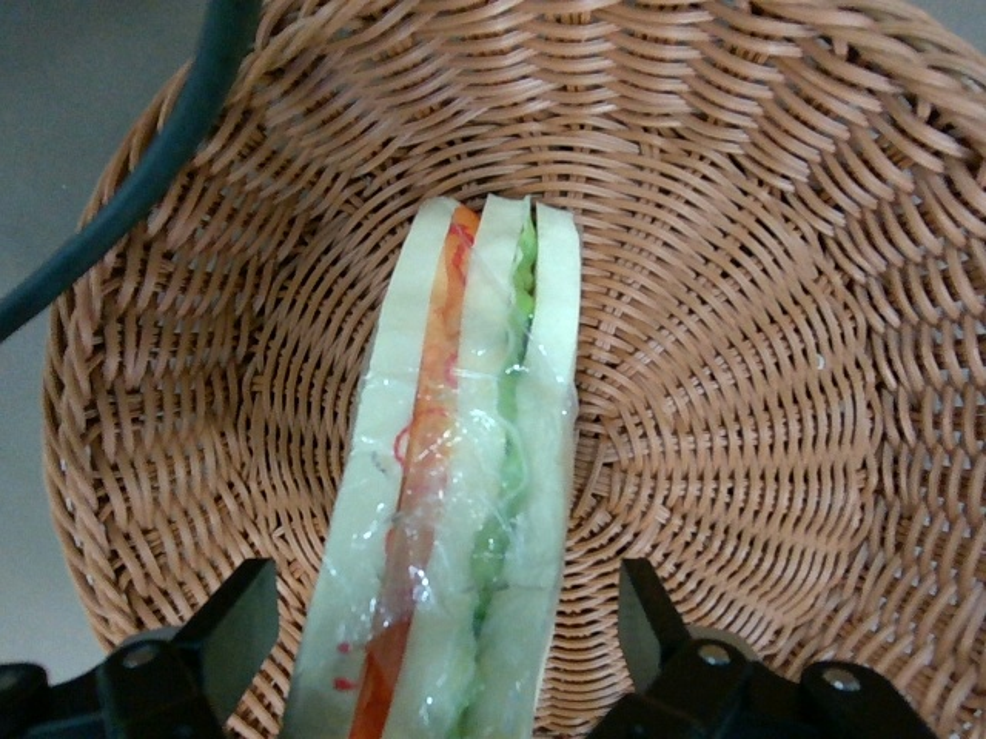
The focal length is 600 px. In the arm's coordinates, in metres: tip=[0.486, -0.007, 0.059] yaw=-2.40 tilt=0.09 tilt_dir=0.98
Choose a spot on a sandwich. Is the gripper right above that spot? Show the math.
Sandwich: at (461, 508)
Where the gripper would land: (452, 568)
Error right in the picture ≈ 0.008 m
Error up in the picture ≈ 0.033 m
Picture right, in the arm's axes = (cos(yaw), sin(yaw)) = (cos(-2.40), sin(-2.40)) = (-0.737, -0.675)
Picture up, in the arm's axes = (-sin(yaw), cos(yaw)) = (0.675, -0.737)
Move = error right · picture right + error up · picture up = 0.008 · (-0.737, -0.675) + 0.033 · (0.675, -0.737) = (0.016, -0.030) m
New position = tip + move = (0.486, -0.007) + (0.016, -0.030) = (0.502, -0.037) m
Distance to move = √(0.016² + (-0.030)²) = 0.034 m
Lined up (within 0.02 m)? 0.034 ≥ 0.02, so no
